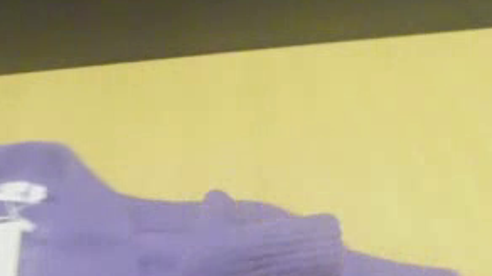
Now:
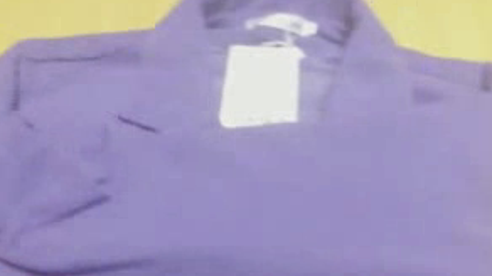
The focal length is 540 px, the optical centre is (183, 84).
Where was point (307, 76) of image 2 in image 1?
[32, 253]
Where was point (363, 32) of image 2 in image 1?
[79, 196]
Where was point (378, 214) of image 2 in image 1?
out of view
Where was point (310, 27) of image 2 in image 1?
[39, 192]
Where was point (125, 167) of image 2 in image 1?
out of view
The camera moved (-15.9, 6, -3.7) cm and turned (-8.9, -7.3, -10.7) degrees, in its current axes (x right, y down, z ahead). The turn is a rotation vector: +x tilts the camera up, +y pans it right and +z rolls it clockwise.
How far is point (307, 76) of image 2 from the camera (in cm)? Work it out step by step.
Match in image 1: (32, 253)
Lens distortion: too large to triangulate
Depth by eye ≈ 37.2 cm
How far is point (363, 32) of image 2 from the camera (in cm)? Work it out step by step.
Match in image 1: (79, 196)
Lens distortion: too large to triangulate
Depth by eye ≈ 37.1 cm
